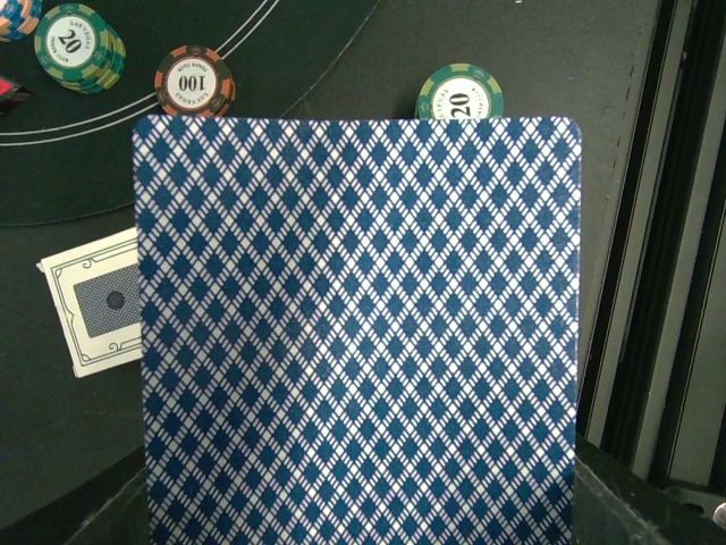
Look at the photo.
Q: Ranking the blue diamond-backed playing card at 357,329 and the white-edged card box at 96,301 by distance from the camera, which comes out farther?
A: white-edged card box
